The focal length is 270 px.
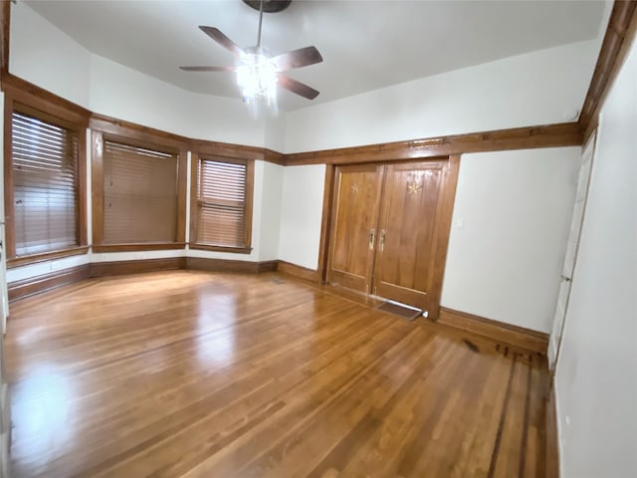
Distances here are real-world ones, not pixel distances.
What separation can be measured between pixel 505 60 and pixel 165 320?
4560 millimetres

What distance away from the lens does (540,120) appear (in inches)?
108

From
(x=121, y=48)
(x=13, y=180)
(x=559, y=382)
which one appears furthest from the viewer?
(x=121, y=48)

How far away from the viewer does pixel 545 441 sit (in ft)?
5.39

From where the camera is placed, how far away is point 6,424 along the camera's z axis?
1.21 metres

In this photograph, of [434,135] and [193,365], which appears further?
[434,135]

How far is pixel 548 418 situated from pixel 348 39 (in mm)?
3642

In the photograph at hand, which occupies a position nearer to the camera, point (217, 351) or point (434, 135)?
point (217, 351)

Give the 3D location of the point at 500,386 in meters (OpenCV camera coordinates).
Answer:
(1.44, 1.17, 2.15)

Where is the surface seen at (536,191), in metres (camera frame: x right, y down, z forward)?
(2.20, -0.48, 2.74)

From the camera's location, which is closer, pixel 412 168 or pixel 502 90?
pixel 502 90

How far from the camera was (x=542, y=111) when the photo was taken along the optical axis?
2.74 m

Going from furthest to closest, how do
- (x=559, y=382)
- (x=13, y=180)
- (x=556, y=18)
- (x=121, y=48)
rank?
(x=121, y=48), (x=13, y=180), (x=556, y=18), (x=559, y=382)

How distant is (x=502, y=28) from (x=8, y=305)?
18.2ft

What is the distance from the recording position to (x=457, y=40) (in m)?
2.74

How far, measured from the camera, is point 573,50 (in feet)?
8.55

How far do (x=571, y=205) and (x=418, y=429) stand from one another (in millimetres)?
2493

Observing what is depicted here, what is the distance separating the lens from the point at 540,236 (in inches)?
107

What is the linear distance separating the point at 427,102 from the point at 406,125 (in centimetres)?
36

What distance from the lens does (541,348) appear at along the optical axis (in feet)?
8.92

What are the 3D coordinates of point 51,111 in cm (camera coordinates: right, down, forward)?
(-307, -147, 313)

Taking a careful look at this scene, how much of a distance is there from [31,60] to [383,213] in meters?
4.38

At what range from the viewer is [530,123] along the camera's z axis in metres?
2.79
